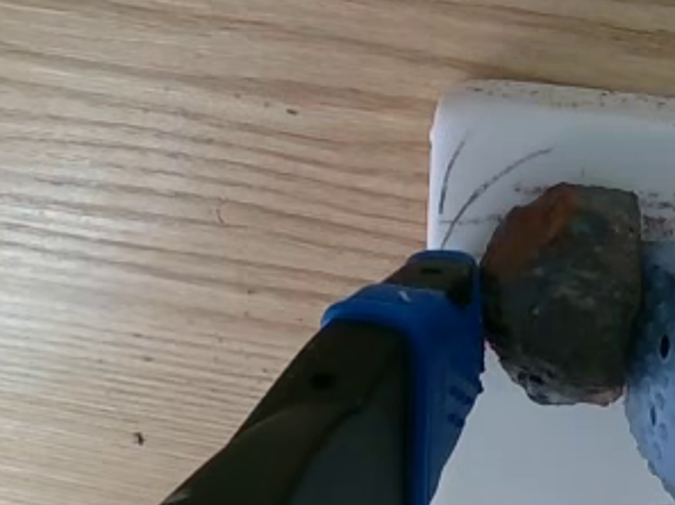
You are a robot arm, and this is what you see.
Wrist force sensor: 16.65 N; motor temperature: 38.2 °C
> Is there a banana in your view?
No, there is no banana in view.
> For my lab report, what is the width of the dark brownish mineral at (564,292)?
2.3 centimetres
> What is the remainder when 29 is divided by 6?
The remainder is 5.
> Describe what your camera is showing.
A black and blue gripper finger is next to a dark, rough rock on a white surface, with a light blue pitted object at the right edge and a wood-grain surface around them.
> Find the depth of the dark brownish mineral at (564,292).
12.6 centimetres
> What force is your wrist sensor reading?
16.65 N
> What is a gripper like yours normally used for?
Grasping and moving objects
